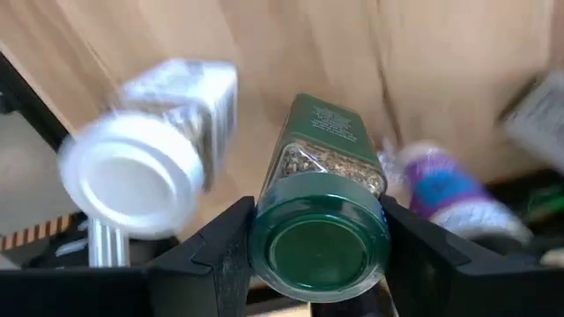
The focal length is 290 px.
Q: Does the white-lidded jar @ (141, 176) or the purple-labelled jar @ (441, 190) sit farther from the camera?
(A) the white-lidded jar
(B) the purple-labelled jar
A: (B) the purple-labelled jar
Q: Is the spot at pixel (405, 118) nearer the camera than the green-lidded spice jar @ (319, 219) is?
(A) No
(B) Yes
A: (A) No
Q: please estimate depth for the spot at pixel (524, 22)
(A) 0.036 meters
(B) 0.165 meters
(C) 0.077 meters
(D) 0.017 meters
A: (B) 0.165 meters
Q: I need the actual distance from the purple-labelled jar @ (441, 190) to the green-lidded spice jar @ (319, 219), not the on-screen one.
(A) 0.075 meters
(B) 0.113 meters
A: (B) 0.113 meters
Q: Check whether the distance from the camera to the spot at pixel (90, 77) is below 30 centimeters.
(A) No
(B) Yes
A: (B) Yes
